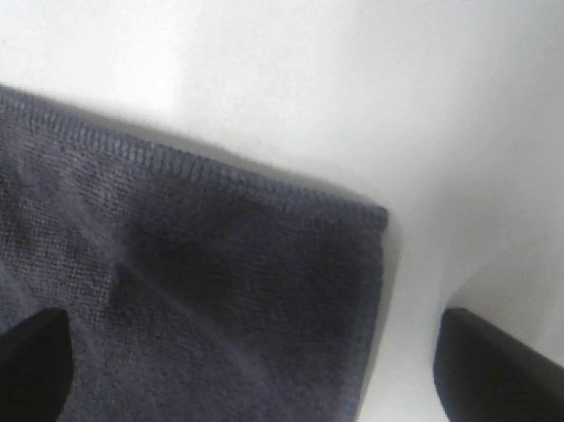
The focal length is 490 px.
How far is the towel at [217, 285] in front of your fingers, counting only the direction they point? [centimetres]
1.7 cm
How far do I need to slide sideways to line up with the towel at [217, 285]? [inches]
0.4 in left
